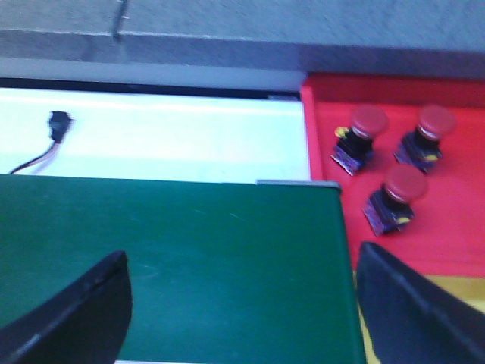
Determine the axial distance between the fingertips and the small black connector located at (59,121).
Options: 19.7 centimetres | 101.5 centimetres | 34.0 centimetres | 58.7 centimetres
34.0 centimetres
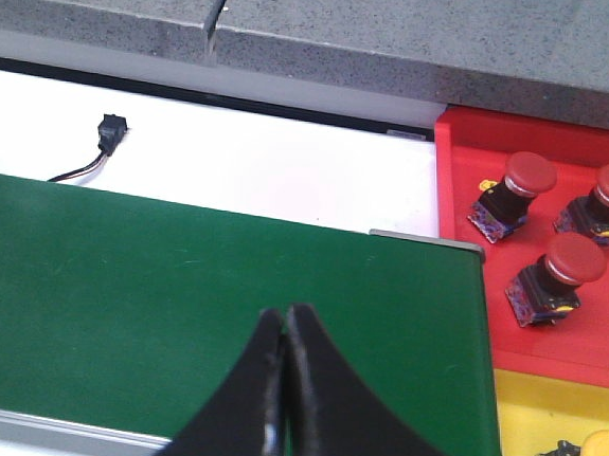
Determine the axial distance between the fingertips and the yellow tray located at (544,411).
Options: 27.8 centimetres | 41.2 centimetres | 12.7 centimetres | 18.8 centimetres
18.8 centimetres
